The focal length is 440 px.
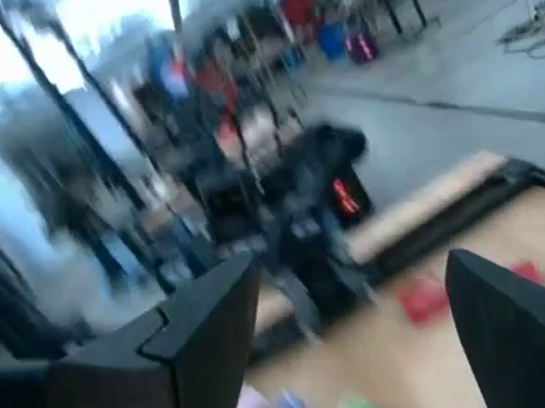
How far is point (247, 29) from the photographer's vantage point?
517.1 centimetres

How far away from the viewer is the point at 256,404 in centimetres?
58.3

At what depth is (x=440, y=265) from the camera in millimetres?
623

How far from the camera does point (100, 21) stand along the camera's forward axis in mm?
4151

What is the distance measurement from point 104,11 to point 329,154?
4.16 m

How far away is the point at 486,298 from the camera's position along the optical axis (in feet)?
0.27

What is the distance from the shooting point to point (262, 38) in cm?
527.2

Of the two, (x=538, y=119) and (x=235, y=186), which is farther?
(x=538, y=119)

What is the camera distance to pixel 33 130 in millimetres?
3959

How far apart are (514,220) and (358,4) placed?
5641 mm

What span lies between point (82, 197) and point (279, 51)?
3.87 meters

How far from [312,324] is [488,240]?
0.923 ft

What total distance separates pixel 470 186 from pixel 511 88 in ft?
9.54

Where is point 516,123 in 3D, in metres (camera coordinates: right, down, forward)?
(1.545, -0.509, 2.650)

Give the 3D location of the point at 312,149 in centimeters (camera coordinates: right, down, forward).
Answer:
(6.4, -8.6, 69.4)

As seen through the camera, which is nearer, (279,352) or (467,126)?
(279,352)

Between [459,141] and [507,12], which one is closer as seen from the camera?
[459,141]

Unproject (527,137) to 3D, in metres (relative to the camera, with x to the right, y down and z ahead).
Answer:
(1.499, -0.392, 2.456)

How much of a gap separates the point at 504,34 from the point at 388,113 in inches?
56.62

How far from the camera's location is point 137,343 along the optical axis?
2.58 inches

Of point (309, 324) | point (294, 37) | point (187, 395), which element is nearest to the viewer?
point (187, 395)

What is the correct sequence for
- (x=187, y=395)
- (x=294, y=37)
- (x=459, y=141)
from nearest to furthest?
(x=187, y=395) → (x=459, y=141) → (x=294, y=37)

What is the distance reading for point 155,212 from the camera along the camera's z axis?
6.282 feet
